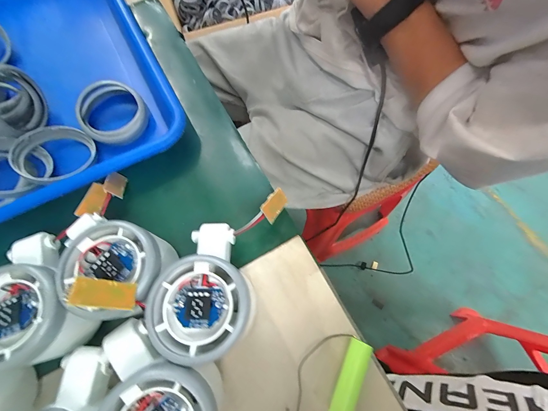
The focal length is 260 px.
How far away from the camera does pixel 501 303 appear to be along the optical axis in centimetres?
86.1

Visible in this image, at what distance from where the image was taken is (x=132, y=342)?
0.154m

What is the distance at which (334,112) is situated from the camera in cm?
38.7

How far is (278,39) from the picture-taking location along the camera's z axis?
18.33 inches

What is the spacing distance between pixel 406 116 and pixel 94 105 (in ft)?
1.169

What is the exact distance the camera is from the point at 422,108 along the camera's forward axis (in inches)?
11.23

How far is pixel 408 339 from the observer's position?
856 mm

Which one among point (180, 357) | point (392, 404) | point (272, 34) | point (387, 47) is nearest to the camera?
point (180, 357)

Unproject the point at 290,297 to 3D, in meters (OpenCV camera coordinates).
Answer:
(0.012, 0.069, 0.194)

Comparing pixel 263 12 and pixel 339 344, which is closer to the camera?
pixel 339 344

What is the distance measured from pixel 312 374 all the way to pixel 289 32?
20.04 inches

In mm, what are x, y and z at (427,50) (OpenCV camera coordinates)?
(151, -152, 253)

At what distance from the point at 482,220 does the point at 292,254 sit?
1.065 meters

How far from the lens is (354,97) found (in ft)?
1.217

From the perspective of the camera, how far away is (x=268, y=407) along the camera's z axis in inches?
6.86

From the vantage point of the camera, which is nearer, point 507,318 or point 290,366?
point 290,366

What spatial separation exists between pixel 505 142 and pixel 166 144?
0.911ft

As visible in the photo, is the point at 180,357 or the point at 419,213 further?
the point at 419,213

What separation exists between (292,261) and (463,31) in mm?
274

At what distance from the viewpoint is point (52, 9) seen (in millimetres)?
322

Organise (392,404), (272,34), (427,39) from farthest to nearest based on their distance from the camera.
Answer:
1. (272,34)
2. (427,39)
3. (392,404)

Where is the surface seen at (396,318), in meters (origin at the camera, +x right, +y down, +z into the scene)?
(0.423, 0.389, 0.890)

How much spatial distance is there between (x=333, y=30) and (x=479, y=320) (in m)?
0.812
